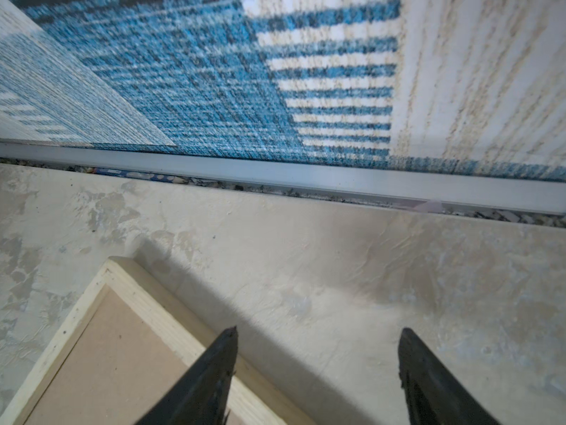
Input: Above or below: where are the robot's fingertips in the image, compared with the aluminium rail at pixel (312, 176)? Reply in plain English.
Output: The robot's fingertips appear below the aluminium rail at pixel (312, 176) in the image.
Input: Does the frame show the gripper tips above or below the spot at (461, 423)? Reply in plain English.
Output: In the frame, the gripper tips are above the spot at (461, 423).
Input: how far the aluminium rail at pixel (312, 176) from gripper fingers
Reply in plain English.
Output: From the end effector fingertips to the aluminium rail at pixel (312, 176) it is 0.135 meters.
